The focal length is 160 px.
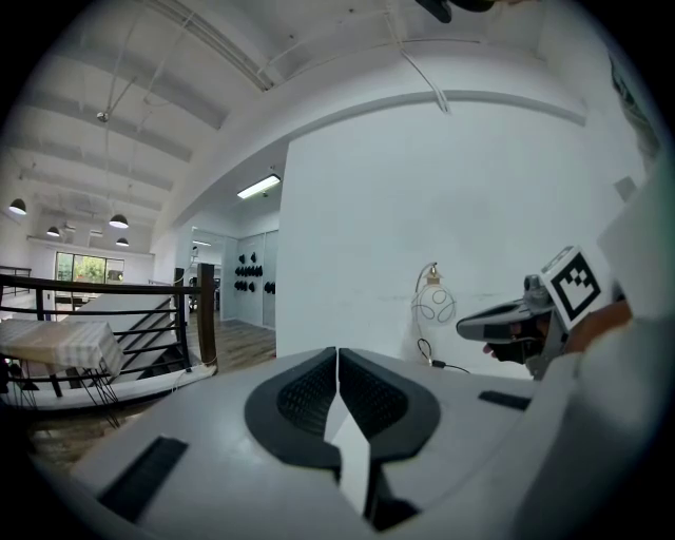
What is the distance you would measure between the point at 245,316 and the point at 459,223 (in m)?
4.84

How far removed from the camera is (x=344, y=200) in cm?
75.2

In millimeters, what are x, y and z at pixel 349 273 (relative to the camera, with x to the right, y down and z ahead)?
(55, 21, 710)

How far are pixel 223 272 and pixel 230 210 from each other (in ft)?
5.83

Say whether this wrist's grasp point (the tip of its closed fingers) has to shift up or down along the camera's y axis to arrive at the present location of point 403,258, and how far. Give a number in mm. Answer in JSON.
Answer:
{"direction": "up", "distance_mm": 95}

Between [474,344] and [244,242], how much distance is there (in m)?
5.03

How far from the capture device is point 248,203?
4.11 meters

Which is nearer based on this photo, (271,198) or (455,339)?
(455,339)

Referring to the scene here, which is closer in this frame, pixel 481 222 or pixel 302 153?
pixel 481 222

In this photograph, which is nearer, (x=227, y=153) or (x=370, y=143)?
(x=370, y=143)

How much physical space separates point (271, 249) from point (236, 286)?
5.714 feet

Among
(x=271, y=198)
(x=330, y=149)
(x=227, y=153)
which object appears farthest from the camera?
(x=271, y=198)

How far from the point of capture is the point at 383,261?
25.79 inches

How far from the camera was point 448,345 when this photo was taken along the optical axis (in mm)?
519

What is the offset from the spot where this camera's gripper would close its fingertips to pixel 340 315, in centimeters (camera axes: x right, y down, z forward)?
(0.4, 16.2, 60.1)

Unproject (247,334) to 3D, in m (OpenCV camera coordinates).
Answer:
(-1.935, 1.419, 3.016)

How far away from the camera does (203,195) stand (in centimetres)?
158.7

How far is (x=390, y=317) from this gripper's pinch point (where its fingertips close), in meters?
0.57

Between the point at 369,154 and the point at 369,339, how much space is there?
2.973 feet

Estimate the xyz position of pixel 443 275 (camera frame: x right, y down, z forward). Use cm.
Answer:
(41.3, 2.7, 55.4)

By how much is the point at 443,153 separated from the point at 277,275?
107.0cm

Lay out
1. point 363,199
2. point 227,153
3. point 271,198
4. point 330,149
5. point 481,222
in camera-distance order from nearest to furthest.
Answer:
point 481,222 < point 363,199 < point 330,149 < point 227,153 < point 271,198

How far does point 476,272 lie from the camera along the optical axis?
50.2 cm

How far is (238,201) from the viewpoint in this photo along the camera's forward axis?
3.80m

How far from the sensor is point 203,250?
144.61 inches

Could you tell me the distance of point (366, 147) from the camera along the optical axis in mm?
729

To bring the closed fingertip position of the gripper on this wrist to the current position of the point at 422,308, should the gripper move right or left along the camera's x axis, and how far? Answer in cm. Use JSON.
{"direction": "right", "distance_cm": 22.4}
